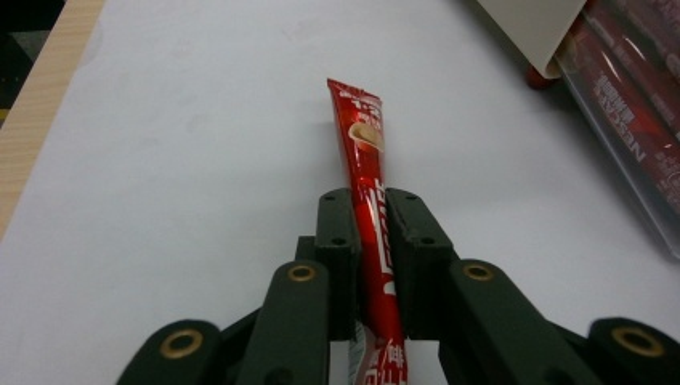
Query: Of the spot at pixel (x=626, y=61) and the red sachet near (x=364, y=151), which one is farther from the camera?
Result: spot at pixel (x=626, y=61)
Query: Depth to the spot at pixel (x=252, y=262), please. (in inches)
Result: 5.1
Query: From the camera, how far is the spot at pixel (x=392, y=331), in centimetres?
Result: 7.8
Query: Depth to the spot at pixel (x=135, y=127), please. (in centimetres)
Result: 16.8
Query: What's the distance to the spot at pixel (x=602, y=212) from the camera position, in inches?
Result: 5.8
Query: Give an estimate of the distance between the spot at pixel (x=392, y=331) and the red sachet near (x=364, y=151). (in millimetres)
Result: 56
